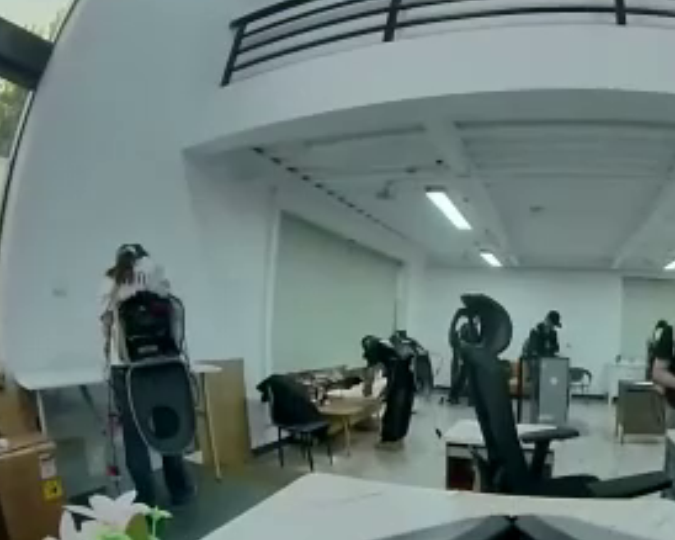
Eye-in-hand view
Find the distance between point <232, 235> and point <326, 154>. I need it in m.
1.114
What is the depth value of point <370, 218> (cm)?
543.3
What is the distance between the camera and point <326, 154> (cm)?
357.0
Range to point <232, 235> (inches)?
144.5
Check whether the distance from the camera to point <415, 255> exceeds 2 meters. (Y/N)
Y
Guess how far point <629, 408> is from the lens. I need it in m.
3.105
